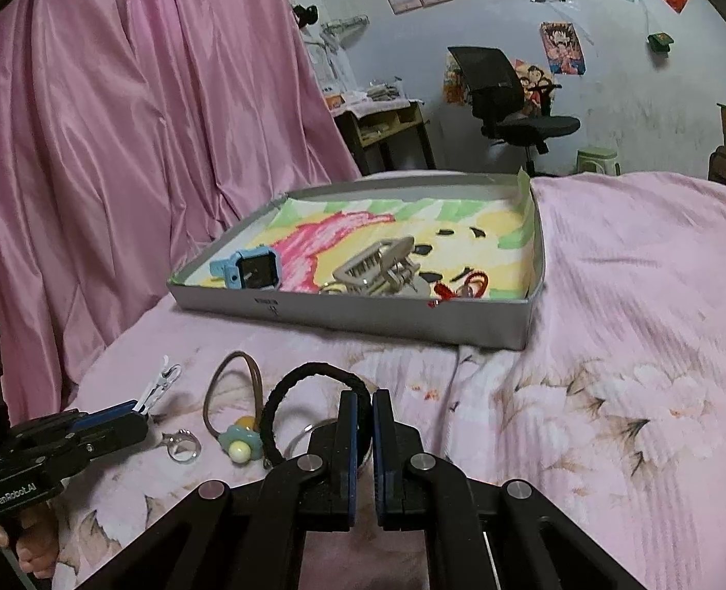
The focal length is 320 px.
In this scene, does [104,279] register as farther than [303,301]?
Yes

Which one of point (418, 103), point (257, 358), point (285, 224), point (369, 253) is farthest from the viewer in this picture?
point (418, 103)

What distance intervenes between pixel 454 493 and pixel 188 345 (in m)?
0.244

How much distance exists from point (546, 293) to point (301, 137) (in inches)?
38.80

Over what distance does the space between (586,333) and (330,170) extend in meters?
0.993

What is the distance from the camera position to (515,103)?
1.436 m

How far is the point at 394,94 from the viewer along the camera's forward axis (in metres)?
1.572

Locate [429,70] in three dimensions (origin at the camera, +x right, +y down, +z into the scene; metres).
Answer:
(0.423, -1.441, 1.611)

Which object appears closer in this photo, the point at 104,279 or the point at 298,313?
the point at 298,313

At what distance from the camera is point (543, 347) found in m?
0.149

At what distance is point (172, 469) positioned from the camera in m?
0.129

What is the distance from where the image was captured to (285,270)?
317mm

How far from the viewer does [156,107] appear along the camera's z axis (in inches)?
20.19

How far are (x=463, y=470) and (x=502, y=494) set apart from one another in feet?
0.168

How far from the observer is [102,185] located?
379 millimetres

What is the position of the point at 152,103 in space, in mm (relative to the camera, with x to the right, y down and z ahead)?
(-473, -451, 502)

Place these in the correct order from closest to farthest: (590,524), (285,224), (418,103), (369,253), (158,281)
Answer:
(590,524) < (369,253) < (285,224) < (158,281) < (418,103)

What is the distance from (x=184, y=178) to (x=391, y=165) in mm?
1591

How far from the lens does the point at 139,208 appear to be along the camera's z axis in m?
0.495

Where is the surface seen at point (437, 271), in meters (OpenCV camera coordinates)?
(0.059, -0.019, 0.247)

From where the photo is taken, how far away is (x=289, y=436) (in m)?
0.152

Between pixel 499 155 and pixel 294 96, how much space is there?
140.1cm

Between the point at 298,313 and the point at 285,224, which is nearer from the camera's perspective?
the point at 298,313
